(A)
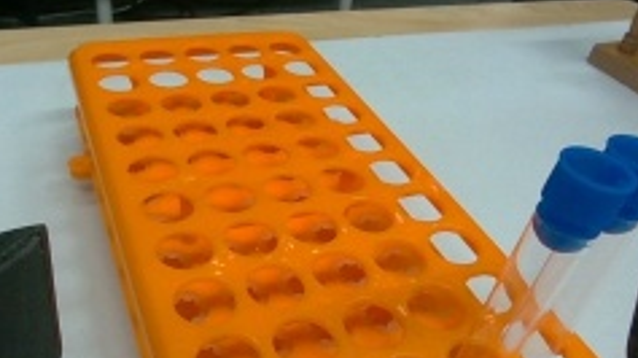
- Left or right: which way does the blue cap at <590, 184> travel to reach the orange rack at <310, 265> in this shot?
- left
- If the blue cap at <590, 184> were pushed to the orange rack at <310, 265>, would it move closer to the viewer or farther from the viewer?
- farther
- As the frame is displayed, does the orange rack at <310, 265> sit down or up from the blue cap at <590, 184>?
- down
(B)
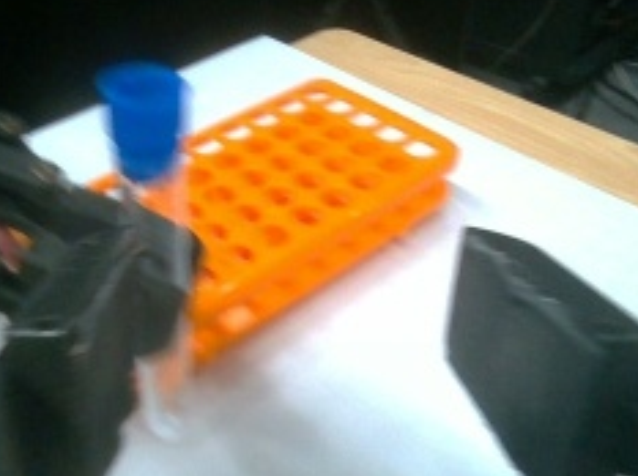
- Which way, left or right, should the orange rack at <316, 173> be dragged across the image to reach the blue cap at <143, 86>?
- left
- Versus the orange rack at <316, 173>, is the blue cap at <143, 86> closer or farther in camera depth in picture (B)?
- closer
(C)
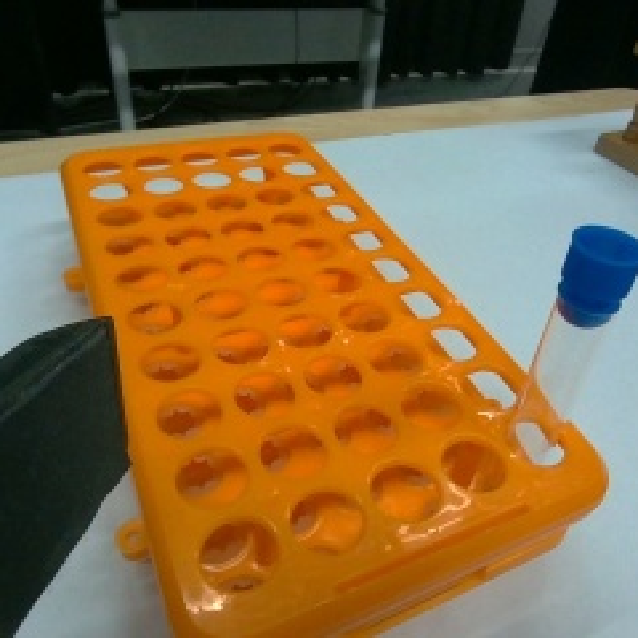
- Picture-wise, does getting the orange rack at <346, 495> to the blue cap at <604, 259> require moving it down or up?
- up
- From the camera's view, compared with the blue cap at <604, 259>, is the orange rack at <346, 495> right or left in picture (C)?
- left
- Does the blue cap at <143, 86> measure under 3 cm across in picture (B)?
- yes
